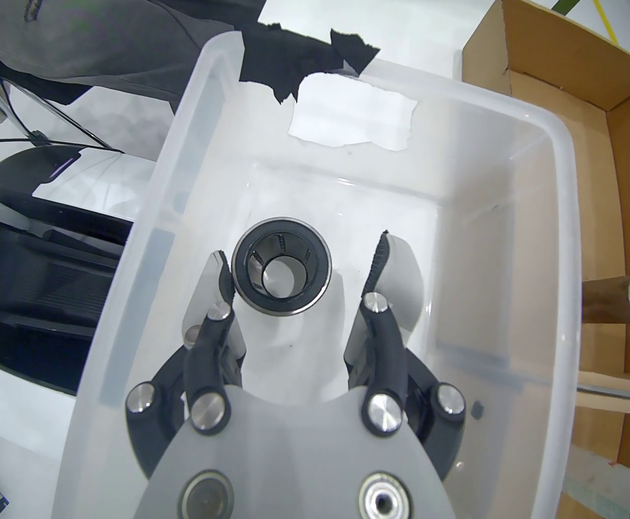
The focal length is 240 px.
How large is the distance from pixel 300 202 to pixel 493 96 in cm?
14.1

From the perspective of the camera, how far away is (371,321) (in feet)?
0.269

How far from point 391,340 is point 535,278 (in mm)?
96

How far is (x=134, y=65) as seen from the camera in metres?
0.307

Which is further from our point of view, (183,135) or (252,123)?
(252,123)

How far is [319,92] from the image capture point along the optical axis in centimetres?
13.1

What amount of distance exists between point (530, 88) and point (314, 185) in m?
0.278

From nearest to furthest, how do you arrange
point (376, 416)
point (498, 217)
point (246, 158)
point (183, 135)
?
1. point (376, 416)
2. point (183, 135)
3. point (498, 217)
4. point (246, 158)

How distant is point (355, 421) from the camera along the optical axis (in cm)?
5.6

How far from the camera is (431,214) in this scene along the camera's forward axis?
0.206 meters

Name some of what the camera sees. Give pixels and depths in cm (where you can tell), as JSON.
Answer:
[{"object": "white label", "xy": [351, 117], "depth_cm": 14.4}, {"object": "black cylindrical sleeve", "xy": [282, 273]}, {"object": "clear plastic bin", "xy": [561, 148]}]

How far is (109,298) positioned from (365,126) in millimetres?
160

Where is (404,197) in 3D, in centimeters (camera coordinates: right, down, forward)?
(8.5, -4.7, 20.8)

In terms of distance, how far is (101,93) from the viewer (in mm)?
800

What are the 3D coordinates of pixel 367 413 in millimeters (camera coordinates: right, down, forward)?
(14, 40, 56)

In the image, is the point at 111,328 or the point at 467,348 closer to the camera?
the point at 111,328

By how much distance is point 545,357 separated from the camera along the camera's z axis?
9.8 centimetres

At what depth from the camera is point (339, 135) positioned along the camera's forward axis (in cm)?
16.0
